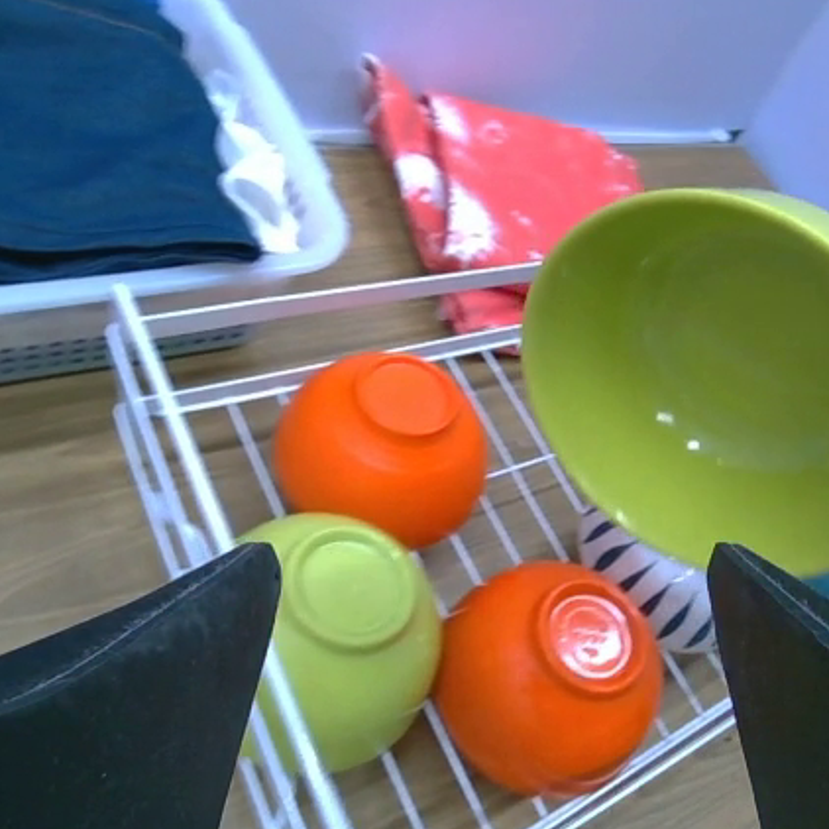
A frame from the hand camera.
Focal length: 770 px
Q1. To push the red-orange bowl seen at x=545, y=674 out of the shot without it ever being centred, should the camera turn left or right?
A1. left

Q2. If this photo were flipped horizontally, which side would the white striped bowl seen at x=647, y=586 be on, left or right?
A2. left

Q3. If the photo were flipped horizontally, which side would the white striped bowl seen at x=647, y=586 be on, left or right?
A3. left

